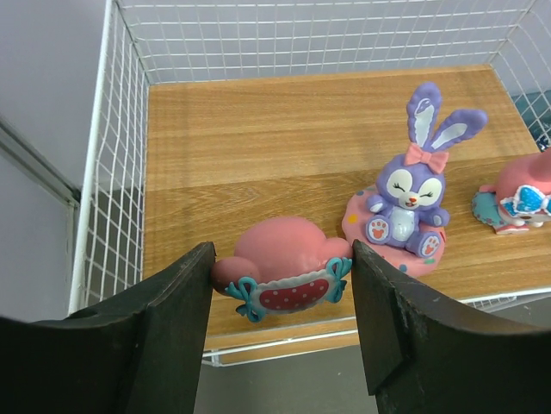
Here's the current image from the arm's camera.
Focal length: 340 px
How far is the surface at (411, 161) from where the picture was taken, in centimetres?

17.6 centimetres

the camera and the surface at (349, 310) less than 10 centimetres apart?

no

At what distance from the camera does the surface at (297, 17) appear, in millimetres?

232 millimetres

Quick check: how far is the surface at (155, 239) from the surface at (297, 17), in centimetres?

17.7 centimetres

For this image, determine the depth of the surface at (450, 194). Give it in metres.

0.231 metres

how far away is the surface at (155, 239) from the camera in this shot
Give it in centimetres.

20.6 centimetres

